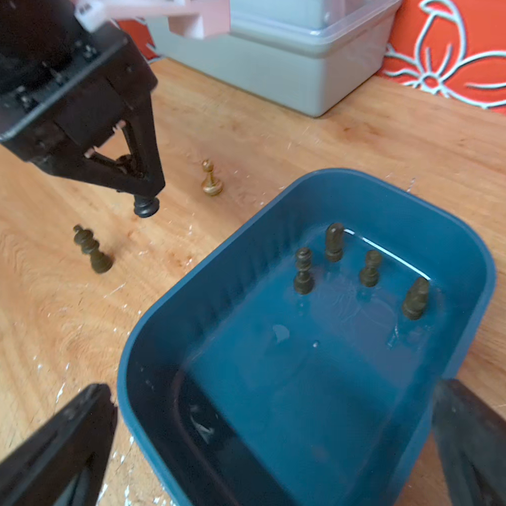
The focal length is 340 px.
how much further forward from fingertips to the grey-green lidded case seen at (302, 49)
Give it in mm. 402 millimetres
Looking at the image, how far left or right of the fingertips is the grey-green lidded case seen at (302, 49)? Give it in mm. right 33 millimetres
if the hand moves 300 millimetres straight ahead, does it still fall short of the teal storage box seen at (234, 279)
True or false? false
